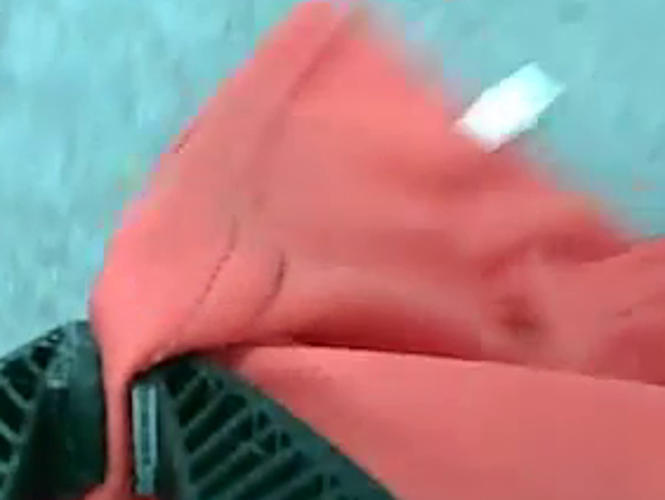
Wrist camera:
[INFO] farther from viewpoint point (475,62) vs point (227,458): point (475,62)
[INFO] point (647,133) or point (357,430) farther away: point (647,133)
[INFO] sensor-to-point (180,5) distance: 35.7cm
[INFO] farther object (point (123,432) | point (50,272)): point (50,272)
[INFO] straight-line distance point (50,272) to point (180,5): 10.2cm
